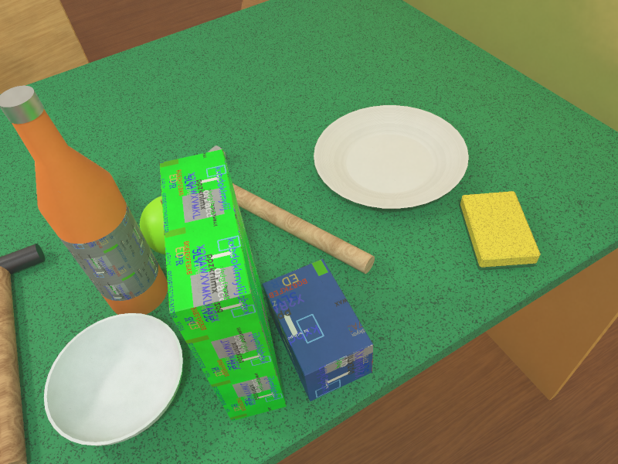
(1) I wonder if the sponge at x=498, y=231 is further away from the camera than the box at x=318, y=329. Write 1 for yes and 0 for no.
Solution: 1
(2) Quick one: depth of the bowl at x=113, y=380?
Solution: 22.4 inches.
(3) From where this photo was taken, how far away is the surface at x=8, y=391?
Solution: 21.6 inches.
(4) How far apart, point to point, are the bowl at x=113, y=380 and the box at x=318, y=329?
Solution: 9.7 inches.
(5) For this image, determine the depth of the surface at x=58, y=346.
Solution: 23.9 inches.
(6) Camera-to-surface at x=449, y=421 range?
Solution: 49.4 inches.
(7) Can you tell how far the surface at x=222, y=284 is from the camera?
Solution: 14.6 inches.
